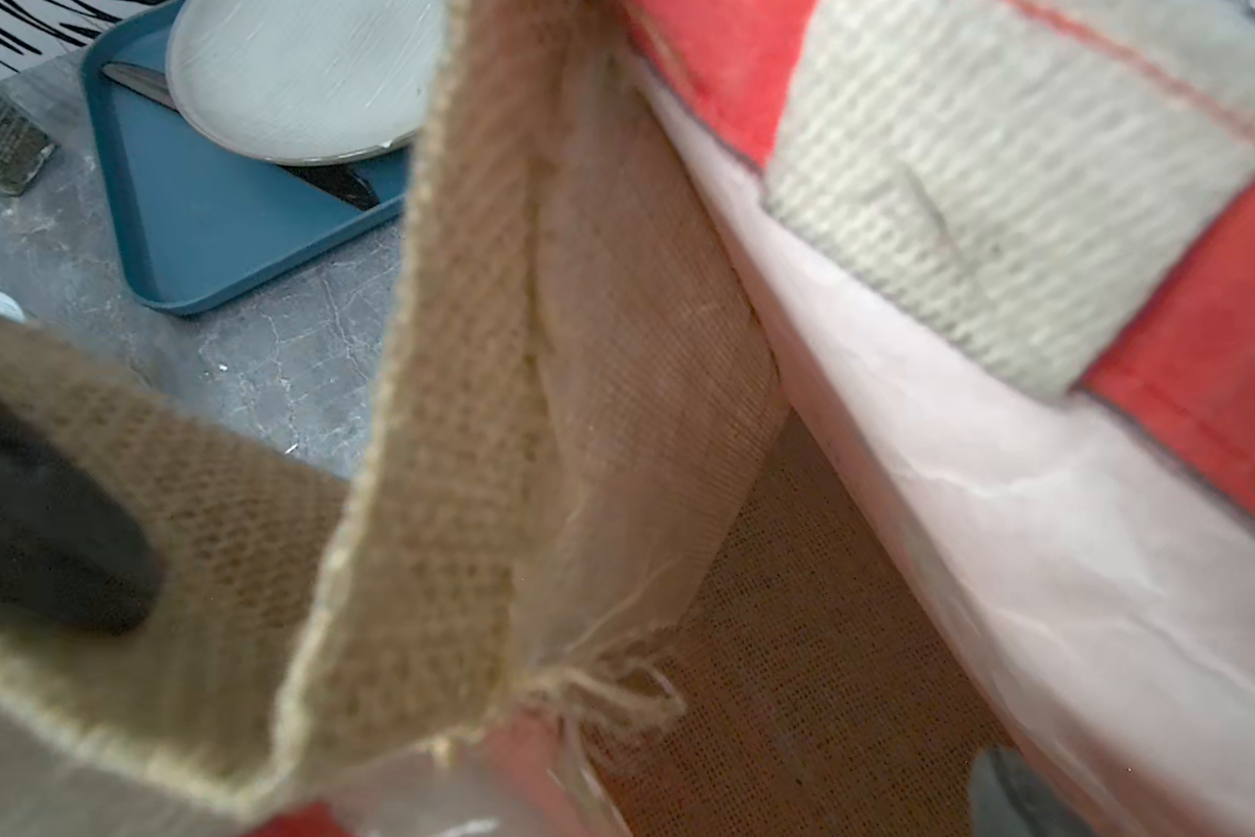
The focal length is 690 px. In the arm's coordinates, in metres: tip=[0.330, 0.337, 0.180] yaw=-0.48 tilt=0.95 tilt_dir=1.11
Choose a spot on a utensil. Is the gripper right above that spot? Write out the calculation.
Utensil: pixel (336, 179)
Where the gripper would land: (733, 785)
Offset right in the image ≈ -0.213 m
Offset up in the image ≈ 0.261 m
Image right, in the arm's axes = (cos(yaw), sin(yaw)) = (cos(-0.48), sin(-0.48)) = (0.887, -0.462)
Image up, in the arm's axes = (-sin(yaw), cos(yaw)) = (0.462, 0.887)
Move = offset right × image right + offset up × image up = -0.213 × (0.887, -0.462) + 0.261 × (0.462, 0.887) = (-0.068, 0.330) m
New position = tip + move = (0.330, 0.337) + (-0.068, 0.330) = (0.262, 0.667) m
Distance to move = √((-0.068)² + 0.330²) = 0.337 m
Lined up (within 0.02 m)? 0.337 ≥ 0.02, so no
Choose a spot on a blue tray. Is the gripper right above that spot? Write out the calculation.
Blue tray: pixel (220, 222)
Where the gripper would land: (733, 785)
Offset right in the image ≈ -0.270 m
Offset up in the image ≈ 0.238 m
Image right, in the arm's axes = (cos(yaw), sin(yaw)) = (cos(-0.48), sin(-0.48)) = (0.887, -0.462)
Image up, in the arm's axes = (-sin(yaw), cos(yaw)) = (0.462, 0.887)
Move = offset right × image right + offset up × image up = -0.270 × (0.887, -0.462) + 0.238 × (0.462, 0.887) = (-0.130, 0.336) m
New position = tip + move = (0.330, 0.337) + (-0.130, 0.336) = (0.200, 0.673) m
Distance to move = √((-0.130)² + 0.336²) = 0.360 m
Lined up (within 0.02 m)? 0.360 ≥ 0.02, so no
